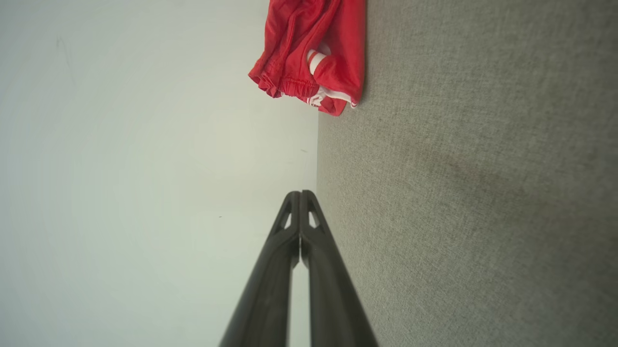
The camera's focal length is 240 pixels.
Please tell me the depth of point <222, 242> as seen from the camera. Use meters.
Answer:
0.663 m
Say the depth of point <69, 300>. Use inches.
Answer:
24.0 in
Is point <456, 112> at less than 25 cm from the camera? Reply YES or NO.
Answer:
YES
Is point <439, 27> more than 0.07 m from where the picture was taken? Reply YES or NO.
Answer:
YES
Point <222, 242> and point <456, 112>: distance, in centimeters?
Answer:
67.3 cm
